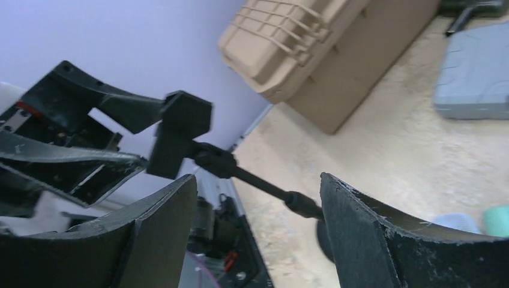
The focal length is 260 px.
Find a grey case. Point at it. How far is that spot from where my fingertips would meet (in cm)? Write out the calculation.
Where the fingertips would meet: at (256, 193), depth ~ 14.8 cm
Grey case: at (470, 97), depth ~ 30.4 cm
Ahead = object depth - fingertip depth = 30.4 - 14.8 = 15.6 cm
Right of the fingertips ~ 25.2 cm
Down from the fingertips ~ -8.5 cm
Distance = sqrt(ahead**2 + right**2 + down**2) = sqrt(15.6**2 + 25.2**2 + (-8.5)**2) = 30.8 cm
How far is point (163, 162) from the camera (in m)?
0.203
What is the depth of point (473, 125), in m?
0.331
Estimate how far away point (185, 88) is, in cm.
63.5
